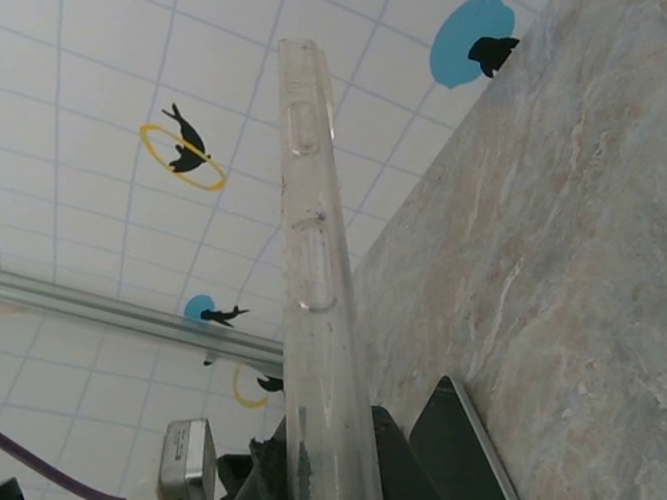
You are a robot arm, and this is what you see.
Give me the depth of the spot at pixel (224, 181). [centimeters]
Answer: 62.5 cm.
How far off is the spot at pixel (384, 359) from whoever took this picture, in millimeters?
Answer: 533 mm.
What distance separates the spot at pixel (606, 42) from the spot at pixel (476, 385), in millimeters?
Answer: 232 mm.
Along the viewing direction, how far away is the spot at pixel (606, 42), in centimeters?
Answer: 34.0 cm.
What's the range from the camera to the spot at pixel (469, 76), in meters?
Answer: 0.502 m.
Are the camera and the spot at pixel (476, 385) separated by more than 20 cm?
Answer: Yes.
